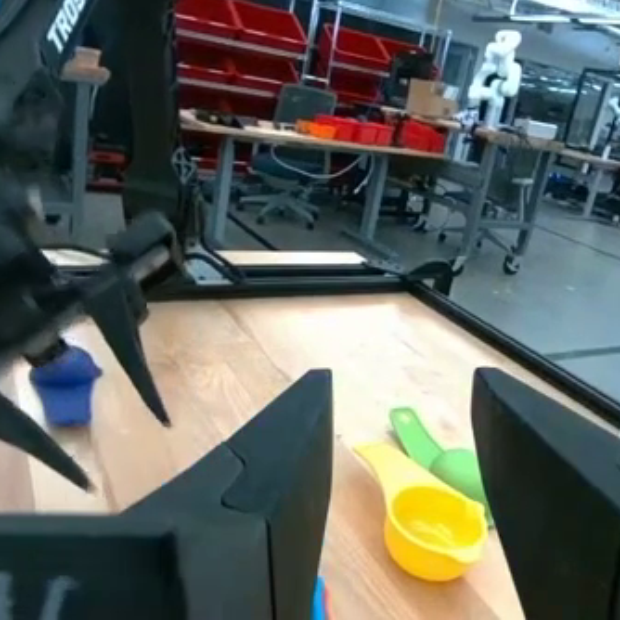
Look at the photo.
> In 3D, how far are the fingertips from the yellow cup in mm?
It measures 334 millimetres.
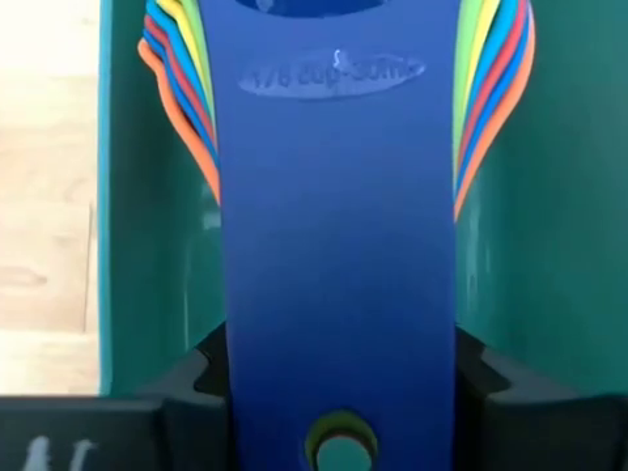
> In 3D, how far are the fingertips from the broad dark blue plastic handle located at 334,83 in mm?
It measures 65 millimetres.
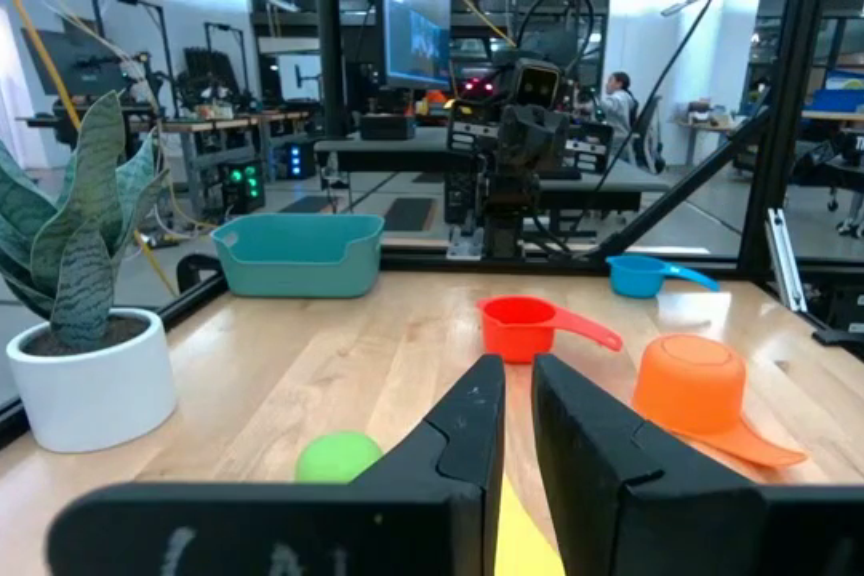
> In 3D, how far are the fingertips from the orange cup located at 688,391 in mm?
It measures 304 millimetres.
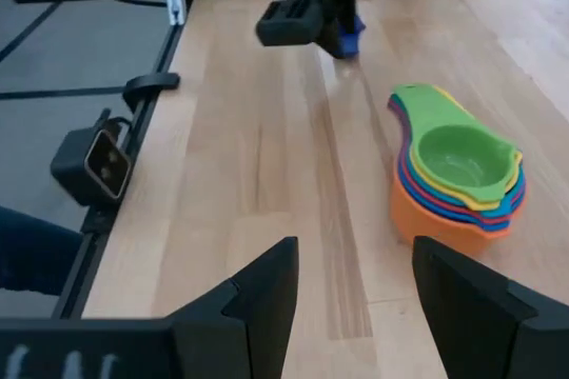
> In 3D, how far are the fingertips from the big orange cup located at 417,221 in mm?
It measures 121 millimetres.
